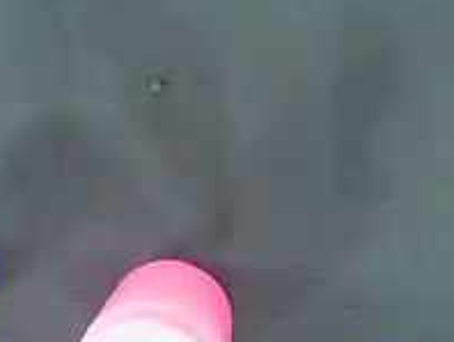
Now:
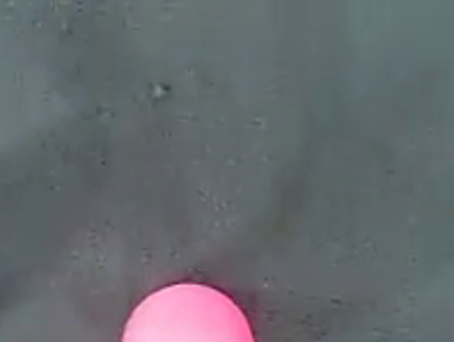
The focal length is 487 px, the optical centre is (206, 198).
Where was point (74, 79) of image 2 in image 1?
[76, 73]
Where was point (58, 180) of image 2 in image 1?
[58, 165]
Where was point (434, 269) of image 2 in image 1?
[406, 258]
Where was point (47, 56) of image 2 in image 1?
[51, 50]
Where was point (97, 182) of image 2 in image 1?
[95, 168]
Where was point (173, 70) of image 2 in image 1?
[167, 67]
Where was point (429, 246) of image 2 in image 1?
[401, 236]
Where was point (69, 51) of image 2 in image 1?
[72, 47]
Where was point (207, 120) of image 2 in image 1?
[197, 114]
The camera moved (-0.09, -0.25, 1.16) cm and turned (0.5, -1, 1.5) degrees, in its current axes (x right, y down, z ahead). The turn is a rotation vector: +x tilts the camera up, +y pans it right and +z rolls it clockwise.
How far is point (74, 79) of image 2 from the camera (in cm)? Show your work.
In image 1: (76, 73)
Lens distortion: too large to triangulate
Estimated depth ≈ 13.3 cm
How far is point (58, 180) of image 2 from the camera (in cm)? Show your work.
In image 1: (58, 165)
Lens distortion: too large to triangulate
Estimated depth ≈ 13.5 cm
